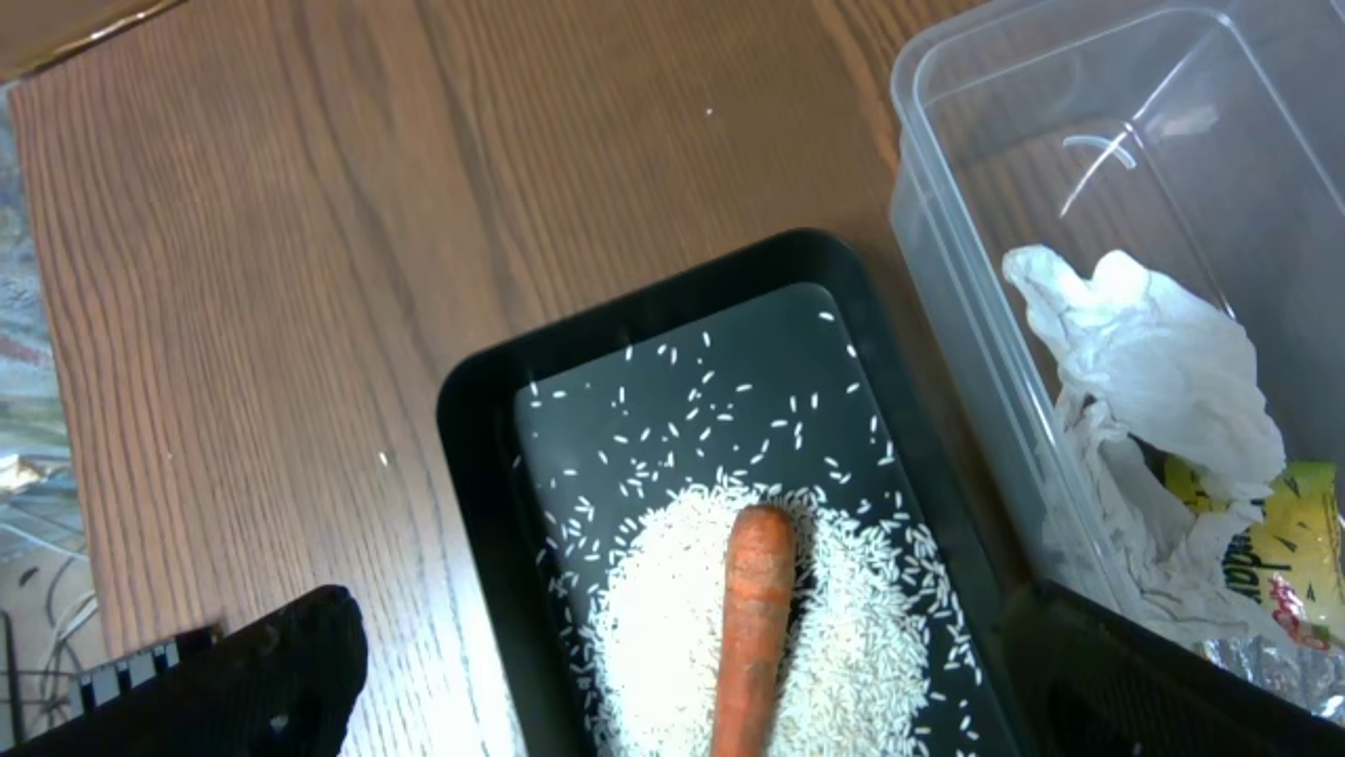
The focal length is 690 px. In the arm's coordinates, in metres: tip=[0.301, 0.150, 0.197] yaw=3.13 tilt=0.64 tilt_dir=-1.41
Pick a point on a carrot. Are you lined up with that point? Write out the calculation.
Carrot: at (759, 564)
Where the gripper would land if lowered straight down: (731, 542)
Error right in the image ~ 0.011 m
Error up in the image ~ -0.008 m
Image right, in the arm's axes = (cos(yaw), sin(yaw)) = (cos(3.13), sin(3.13)) = (-1.000, 0.012)
Image up, in the arm's axes = (-sin(yaw), cos(yaw)) = (-0.012, -1.000)
Move = error right * image right + error up * image up = 0.011 * (-1.000, 0.012) + (-0.008) * (-0.012, -1.000) = (-0.011, 0.008) m
New position = tip + move = (0.301, 0.150) + (-0.011, 0.008) = (0.290, 0.158) m
Distance to move = sqrt((-0.011)**2 + 0.008**2) = 0.014 m
Lined up (within 0.02 m)? 0.014 < 0.02, so yes
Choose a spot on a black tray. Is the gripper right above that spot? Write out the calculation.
Black tray: at (526, 434)
Where the gripper would land if lowered straight down: (731, 542)
Error right in the image ~ -0.097 m
Error up in the image ~ 0.046 m
Image right, in the arm's axes = (cos(yaw), sin(yaw)) = (cos(3.13), sin(3.13)) = (-1.000, 0.012)
Image up, in the arm's axes = (-sin(yaw), cos(yaw)) = (-0.012, -1.000)
Move = error right * image right + error up * image up = -0.097 * (-1.000, 0.012) + 0.046 * (-0.012, -1.000) = (0.096, -0.047) m
New position = tip + move = (0.301, 0.150) + (0.096, -0.047) = (0.397, 0.103) m
Distance to move = sqrt(0.096**2 + (-0.047)**2) = 0.107 m
Lined up (within 0.02 m)? 0.107 >= 0.02, so no
